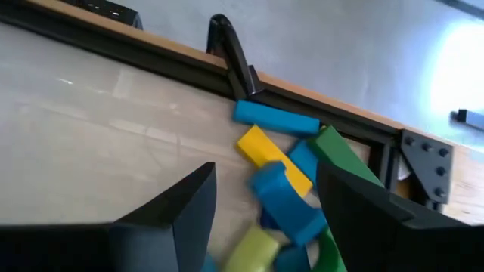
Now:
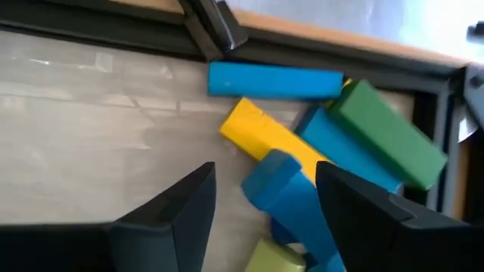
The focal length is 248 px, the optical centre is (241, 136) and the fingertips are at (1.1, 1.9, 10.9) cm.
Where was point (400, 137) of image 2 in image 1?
[354, 166]
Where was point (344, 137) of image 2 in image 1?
[317, 162]
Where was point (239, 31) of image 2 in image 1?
[259, 84]
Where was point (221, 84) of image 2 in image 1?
[243, 113]
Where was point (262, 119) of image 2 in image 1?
[265, 140]
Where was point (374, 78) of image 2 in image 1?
[342, 127]
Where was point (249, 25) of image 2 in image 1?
[265, 81]
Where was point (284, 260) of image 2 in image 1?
[266, 240]
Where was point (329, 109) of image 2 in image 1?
[309, 142]
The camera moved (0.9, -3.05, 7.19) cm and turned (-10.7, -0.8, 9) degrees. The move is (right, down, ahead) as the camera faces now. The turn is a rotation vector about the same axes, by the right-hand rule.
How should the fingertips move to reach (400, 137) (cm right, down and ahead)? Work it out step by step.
Same point in image 1: (354, 166)
Lens distortion: small
Corrected for the turn = (354, 166) rotated by (10.7, 0.8, -9) degrees = (358, 101)
Shift in x = 358 − 400 = -42 px
Pixels from centre = 358 − 241 = 117 px
Depth = (focal length × move right − pixels from centre × move ahead) / shift = (248 × 0.9 − 117 × 7.19) / (-42) = (223.2 − 841.23) / (-42) = -618.03 / (-42) = 14.7 cm
Right of the camera = (x − centre x) × depth / focal length = (400 − 241) × 14.7 / 248 = 9.4 cm
Down from the camera = (y − centre y) × depth / focal length = (137 − 136) × 14.7 / 248 = 0.1 cm
From the fingertips = (right, down, depth) − fingertips = (9.4, 0.1, 14.7) − (1.1, 1.9, 10.9) = (8.3, -1.8, 3.8) cm
Would the fingertips close on that exact spot? no
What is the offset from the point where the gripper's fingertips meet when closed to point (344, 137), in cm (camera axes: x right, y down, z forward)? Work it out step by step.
Same point in image 1: (317, 162)
Lens distortion: small
Corrected for the turn = (317, 162) rotated by (10.7, 0.8, -9) degrees = (320, 103)
Shift in y = 103 − 137 = -34 px
Pixels from centre = 103 − 136 = -33 px
Depth = (focal length × move down − pixels from centre × move ahead) / shift = (248 × (-3.05) − (-33) × 7.19) / (-34) = (-756.4 − (-237.27)) / (-34) = -519.13 / (-34) = 15.3 cm
Right of the camera = (x − centre x) × depth / focal length = (344 − 241) × 15.3 / 248 = 6.4 cm
Down from the camera = (y − centre y) × depth / focal length = (137 − 136) × 15.3 / 248 = 0.1 cm
From the fingertips = (right, down, depth) − fingertips = (6.4, 0.1, 15.3) − (1.1, 1.9, 10.9) = (5.3, -1.8, 4.4) cm
Would the fingertips close on that exact spot? no
